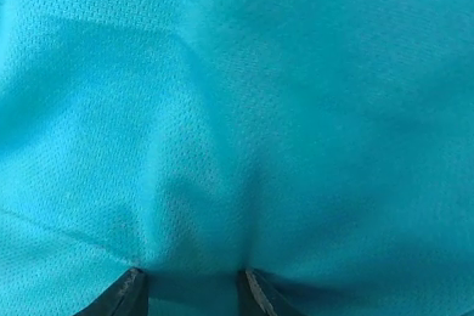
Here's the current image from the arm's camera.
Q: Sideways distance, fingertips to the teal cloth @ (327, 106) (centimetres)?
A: 3 centimetres right, more or less.
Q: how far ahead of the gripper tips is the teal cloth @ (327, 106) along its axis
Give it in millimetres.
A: Estimated 16 millimetres.
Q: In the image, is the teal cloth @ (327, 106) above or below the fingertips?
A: In the image, the teal cloth @ (327, 106) is above the fingertips.
